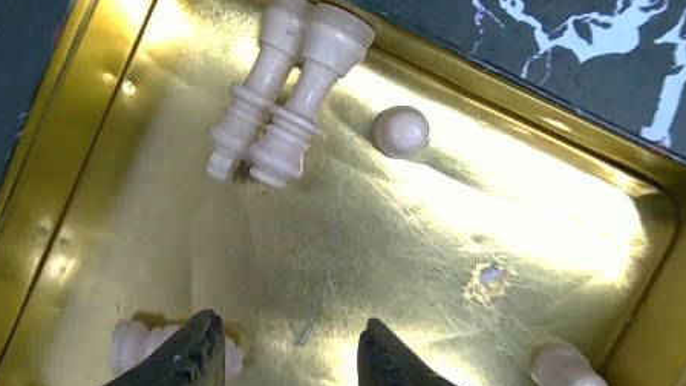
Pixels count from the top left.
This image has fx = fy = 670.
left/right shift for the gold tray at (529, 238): Right 7 cm
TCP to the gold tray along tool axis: 5 cm
